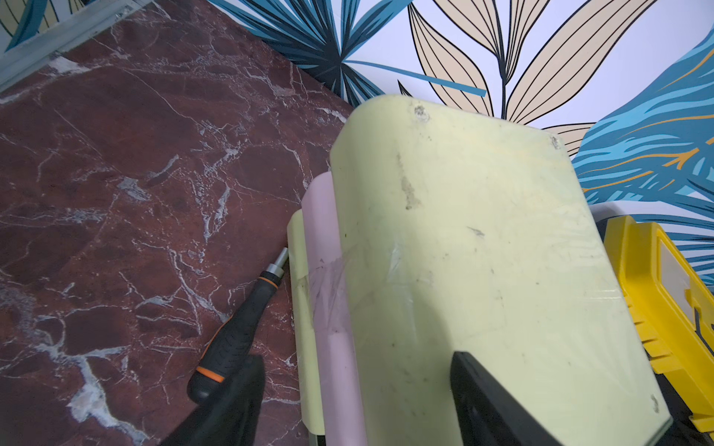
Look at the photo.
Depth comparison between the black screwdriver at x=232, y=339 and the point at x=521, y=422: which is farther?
The black screwdriver at x=232, y=339.
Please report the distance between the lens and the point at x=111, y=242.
Approx. 245 mm.
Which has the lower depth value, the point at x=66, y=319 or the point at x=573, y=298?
The point at x=573, y=298.
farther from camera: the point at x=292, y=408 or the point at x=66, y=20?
The point at x=66, y=20.
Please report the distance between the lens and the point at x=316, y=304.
Approx. 197 mm.
